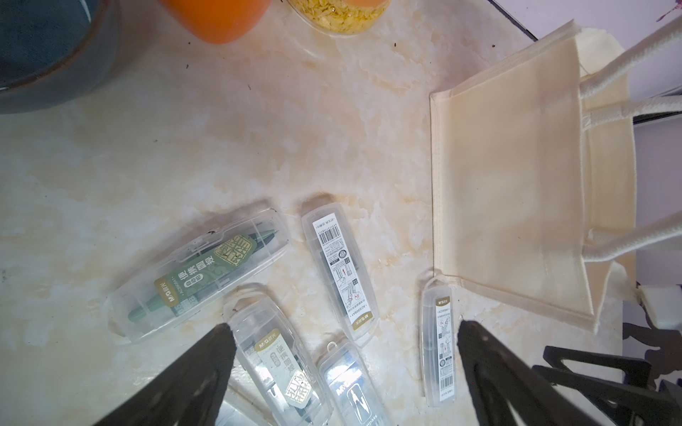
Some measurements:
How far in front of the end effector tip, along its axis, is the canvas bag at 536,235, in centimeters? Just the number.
11.4
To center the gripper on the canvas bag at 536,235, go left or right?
right
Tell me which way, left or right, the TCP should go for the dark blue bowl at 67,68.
left
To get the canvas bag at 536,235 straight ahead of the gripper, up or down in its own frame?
down
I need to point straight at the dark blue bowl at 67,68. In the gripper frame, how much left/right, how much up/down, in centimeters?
left by 14.4, up by 9.1
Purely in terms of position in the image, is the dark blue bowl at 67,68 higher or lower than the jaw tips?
higher
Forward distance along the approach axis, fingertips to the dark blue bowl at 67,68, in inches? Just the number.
3.1
